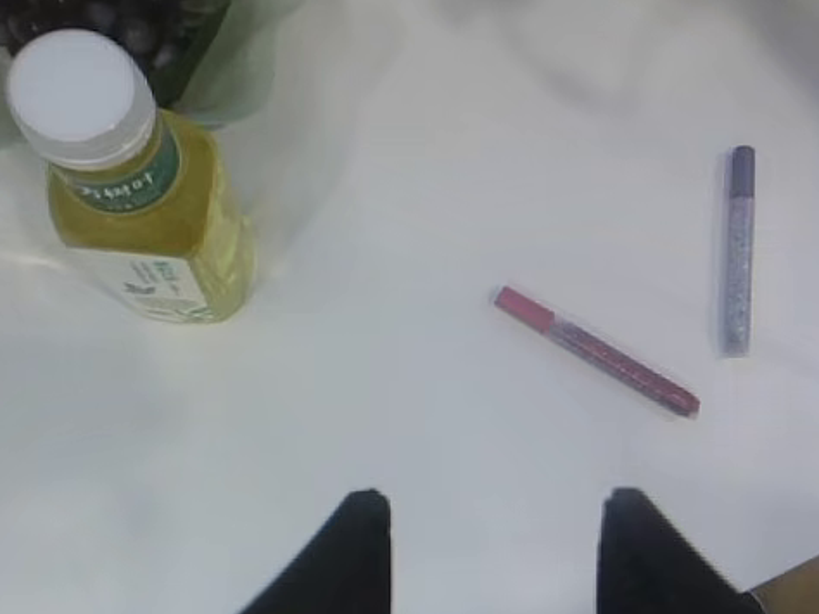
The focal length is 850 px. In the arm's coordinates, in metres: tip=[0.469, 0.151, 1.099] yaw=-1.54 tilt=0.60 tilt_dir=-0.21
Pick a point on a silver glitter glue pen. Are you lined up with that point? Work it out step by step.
Silver glitter glue pen: at (743, 166)
Spot straight below the gripper: (386, 515)
Error right in the image ≈ 0.208 m
Error up in the image ≈ 0.208 m
Image right, in the arm's axes = (cos(yaw), sin(yaw)) = (cos(-1.54), sin(-1.54)) = (0.031, -1.000)
Image up, in the arm's axes = (-sin(yaw), cos(yaw)) = (1.000, 0.031)
Move = error right × image right + error up × image up = 0.208 × (0.031, -1.000) + 0.208 × (1.000, 0.031) = (0.214, -0.202) m
New position = tip + move = (0.469, 0.151) + (0.214, -0.202) = (0.683, -0.051) m
Length of the move = √(0.214² + (-0.202)²) = 0.294 m
Lined up (within 0.02 m)? 0.294 ≥ 0.02, so no
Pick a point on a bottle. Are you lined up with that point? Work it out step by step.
Bottle: at (144, 210)
Spot straight below the gripper: (386, 515)
Error right in the image ≈ -0.100 m
Error up in the image ≈ 0.111 m
Image right, in the arm's axes = (cos(yaw), sin(yaw)) = (cos(-1.54), sin(-1.54)) = (0.031, -1.000)
Image up, in the arm's axes = (-sin(yaw), cos(yaw)) = (1.000, 0.031)
Move = error right × image right + error up × image up = -0.100 × (0.031, -1.000) + 0.111 × (1.000, 0.031) = (0.108, 0.103) m
New position = tip + move = (0.469, 0.151) + (0.108, 0.103) = (0.577, 0.254) m
Length of the move = √(0.108² + 0.103²) = 0.149 m
Lined up (within 0.02 m)? 0.149 ≥ 0.02, so no
